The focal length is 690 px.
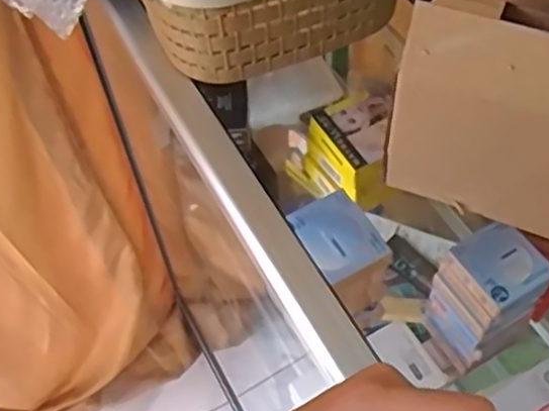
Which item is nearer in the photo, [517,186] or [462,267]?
[517,186]

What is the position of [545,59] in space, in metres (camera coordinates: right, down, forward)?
(0.141, -0.076, 0.349)

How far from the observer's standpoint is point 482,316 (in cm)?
55.5

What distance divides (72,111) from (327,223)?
47.6cm

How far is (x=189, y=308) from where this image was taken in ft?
4.880

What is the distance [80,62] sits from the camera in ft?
2.886

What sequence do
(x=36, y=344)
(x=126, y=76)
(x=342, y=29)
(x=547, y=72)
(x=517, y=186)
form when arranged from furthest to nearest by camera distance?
(x=36, y=344) → (x=126, y=76) → (x=342, y=29) → (x=517, y=186) → (x=547, y=72)

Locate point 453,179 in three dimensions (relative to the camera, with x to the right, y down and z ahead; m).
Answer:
(0.117, -0.017, 0.447)

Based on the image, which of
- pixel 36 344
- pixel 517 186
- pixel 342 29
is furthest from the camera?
pixel 36 344

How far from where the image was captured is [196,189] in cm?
117.5

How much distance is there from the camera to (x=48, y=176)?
3.243 feet

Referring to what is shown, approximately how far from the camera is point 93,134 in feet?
3.263

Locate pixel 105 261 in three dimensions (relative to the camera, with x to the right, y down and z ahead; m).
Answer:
(-0.294, 0.096, 1.230)

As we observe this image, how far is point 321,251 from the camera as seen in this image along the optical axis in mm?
592

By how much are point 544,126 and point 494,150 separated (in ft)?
0.123

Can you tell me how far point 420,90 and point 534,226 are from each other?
131 millimetres

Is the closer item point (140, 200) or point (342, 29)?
point (342, 29)

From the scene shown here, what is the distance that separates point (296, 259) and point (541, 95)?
84.7cm

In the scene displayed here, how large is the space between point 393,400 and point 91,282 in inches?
41.15

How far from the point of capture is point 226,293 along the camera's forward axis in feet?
4.812

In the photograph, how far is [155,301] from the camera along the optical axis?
4.785 ft

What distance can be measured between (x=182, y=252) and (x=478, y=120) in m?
1.026

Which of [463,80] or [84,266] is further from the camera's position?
[84,266]
